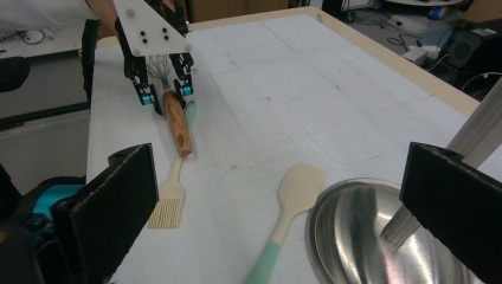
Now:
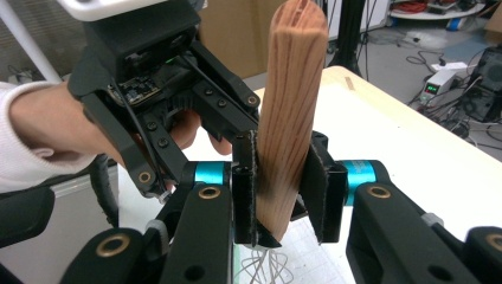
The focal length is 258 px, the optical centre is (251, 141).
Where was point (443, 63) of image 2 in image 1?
[419, 45]
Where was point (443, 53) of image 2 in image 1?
[421, 37]
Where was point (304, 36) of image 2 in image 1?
out of view
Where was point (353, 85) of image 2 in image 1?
[322, 20]
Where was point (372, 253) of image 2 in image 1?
on the gripper
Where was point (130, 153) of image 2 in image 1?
moved
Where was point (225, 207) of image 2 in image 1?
on the gripper
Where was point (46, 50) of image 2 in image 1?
out of view
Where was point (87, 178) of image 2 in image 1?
[63, 117]
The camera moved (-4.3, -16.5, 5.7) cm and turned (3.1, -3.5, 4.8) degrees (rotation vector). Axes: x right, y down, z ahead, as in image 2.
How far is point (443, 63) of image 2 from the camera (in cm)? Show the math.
Same point in image 1: (419, 45)
Lens distortion: small
Corrected for the turn = (419, 45) rotated by (-3.1, 3.5, -4.8) degrees = (430, 42)
Disparity in y = 42 − 63 = -21 px
Pixels from centre = 42 − 141 = -99 px
Depth = (focal length × move down − pixels from centre × move ahead) / disparity = (258 × (-16.5) − (-99) × 5.7) / (-21) = (-4257 − (-564.3)) / (-21) = -3692.7 / (-21) = 175.8 cm
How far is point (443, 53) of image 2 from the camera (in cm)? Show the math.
Same point in image 1: (421, 37)
Lens distortion: small
Corrected for the turn = (421, 37) rotated by (-3.1, 3.5, -4.8) degrees = (431, 34)
Disparity in y = 34 − 53 = -19 px
Pixels from centre = 34 − 141 = -107 px
Depth = (focal length × move down − pixels from centre × move ahead) / disparity = (258 × (-16.5) − (-107) × 5.7) / (-19) = (-4257 − (-609.9)) / (-19) = -3647.1 / (-19) = 192.0 cm
